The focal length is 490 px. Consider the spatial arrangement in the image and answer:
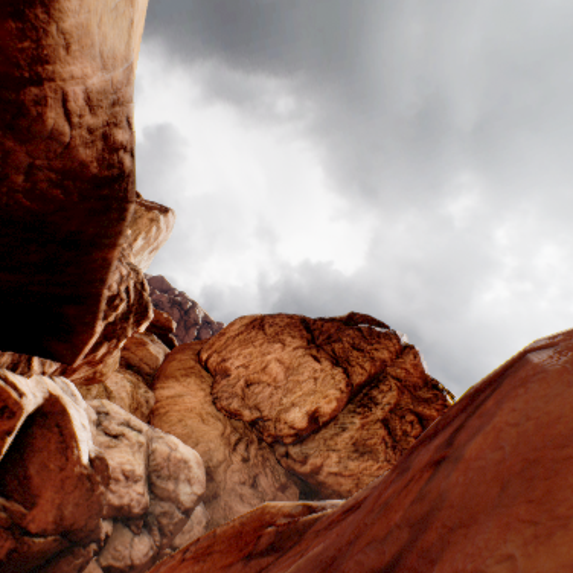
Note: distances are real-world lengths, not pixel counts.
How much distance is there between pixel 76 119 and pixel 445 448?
423 cm

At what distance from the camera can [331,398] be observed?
114ft

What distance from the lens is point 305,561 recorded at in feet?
20.2

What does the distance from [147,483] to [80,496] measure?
13.4 m

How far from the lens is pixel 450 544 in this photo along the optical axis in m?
3.15

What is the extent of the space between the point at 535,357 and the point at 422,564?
224cm

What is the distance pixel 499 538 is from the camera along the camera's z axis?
2.68 metres

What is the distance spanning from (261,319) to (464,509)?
40840 millimetres

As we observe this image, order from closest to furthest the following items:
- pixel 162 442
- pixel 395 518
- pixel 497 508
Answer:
pixel 497 508, pixel 395 518, pixel 162 442

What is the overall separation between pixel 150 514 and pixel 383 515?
30.0m

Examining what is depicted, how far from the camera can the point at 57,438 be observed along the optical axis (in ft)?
61.1

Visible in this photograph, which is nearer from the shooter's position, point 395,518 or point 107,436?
point 395,518

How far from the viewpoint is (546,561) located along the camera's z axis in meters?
2.19

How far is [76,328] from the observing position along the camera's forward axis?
10.1 feet

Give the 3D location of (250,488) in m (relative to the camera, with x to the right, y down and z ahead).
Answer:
(-3.00, 15.89, 38.77)

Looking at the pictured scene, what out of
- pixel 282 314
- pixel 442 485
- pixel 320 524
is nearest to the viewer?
pixel 442 485

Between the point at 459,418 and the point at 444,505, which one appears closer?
the point at 444,505

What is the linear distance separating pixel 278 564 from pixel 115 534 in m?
25.7

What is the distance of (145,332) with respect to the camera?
5239 cm

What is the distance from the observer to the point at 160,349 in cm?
5009

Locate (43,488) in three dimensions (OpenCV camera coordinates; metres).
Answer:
(-8.98, 7.42, 17.44)

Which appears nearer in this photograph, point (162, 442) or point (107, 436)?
point (107, 436)

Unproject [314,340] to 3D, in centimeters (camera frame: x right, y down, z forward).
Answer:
(216, 451, 4118)
